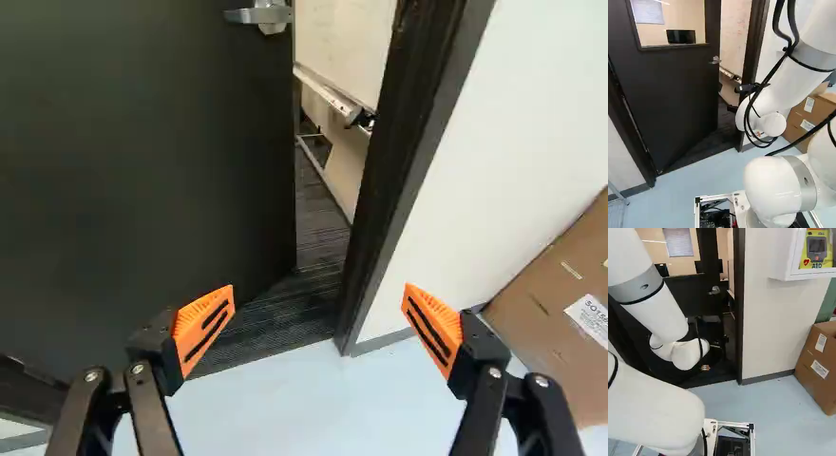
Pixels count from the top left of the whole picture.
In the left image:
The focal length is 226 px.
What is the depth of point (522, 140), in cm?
38.3
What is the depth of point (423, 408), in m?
0.79
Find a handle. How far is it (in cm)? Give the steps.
Location: (257, 16)
Edge pixels: (224, 17), (291, 17)
Span in the image = 291 - 224 = 67 px
Physical span ≈ 14.1 cm
Depth = focal length · physical span / span in the image = 226 · 14.1 / 67 = 47.6 cm
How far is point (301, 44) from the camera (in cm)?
163.1
